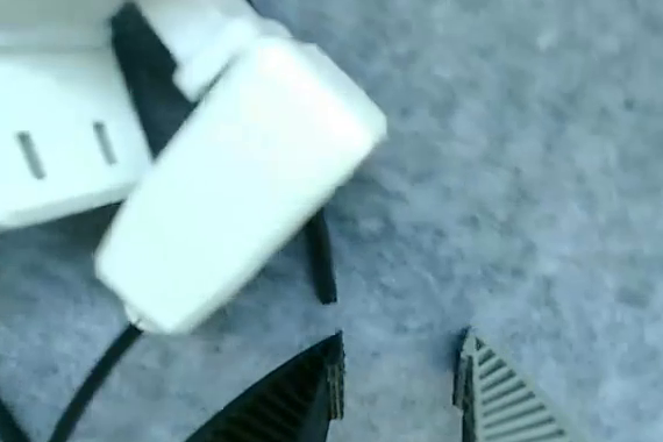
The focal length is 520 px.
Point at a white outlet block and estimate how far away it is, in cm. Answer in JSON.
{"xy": [73, 145], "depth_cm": 7.8}
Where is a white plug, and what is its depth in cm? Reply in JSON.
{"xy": [283, 128], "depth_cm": 7.0}
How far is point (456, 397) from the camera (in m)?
0.116
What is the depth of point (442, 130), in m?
0.101
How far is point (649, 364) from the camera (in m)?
0.118
